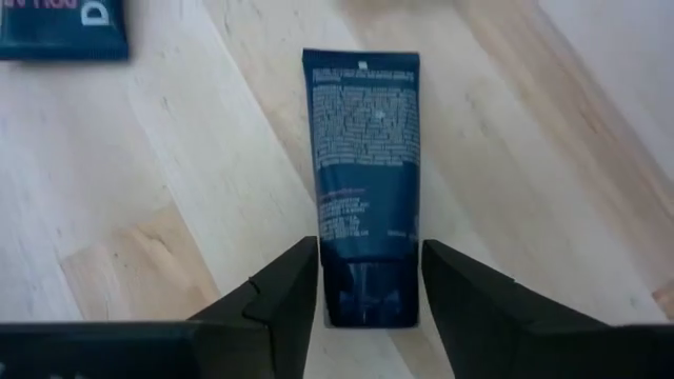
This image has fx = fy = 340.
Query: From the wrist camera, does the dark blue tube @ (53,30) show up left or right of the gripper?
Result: Left.
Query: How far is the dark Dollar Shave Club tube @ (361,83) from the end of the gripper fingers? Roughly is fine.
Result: Around 6 cm.
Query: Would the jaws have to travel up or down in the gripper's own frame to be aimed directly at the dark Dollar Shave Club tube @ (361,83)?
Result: Up.
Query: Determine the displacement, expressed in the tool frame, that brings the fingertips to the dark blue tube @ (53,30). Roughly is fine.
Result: 11 cm to the left; 7 cm up; 4 cm forward.
